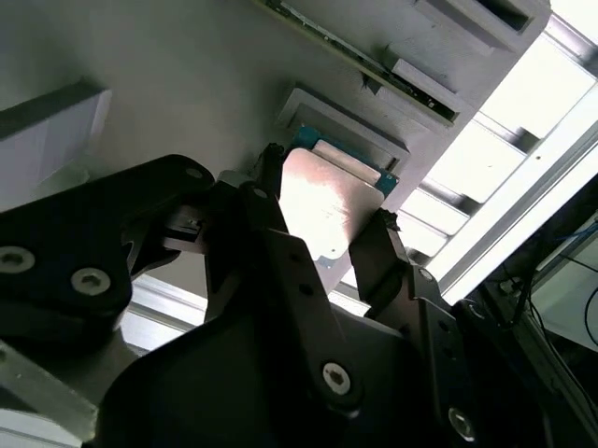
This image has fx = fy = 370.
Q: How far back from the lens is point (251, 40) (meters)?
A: 0.146 meters.
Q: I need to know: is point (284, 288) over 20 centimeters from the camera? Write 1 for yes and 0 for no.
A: 0
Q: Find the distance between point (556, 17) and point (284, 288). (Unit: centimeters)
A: ~15.8 centimeters
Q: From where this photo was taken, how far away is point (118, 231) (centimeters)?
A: 7.5 centimeters, roughly.
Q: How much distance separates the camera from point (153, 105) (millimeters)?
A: Somewhere near 160 millimeters.
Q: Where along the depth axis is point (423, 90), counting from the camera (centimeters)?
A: The camera is 13.4 centimeters from point (423, 90).
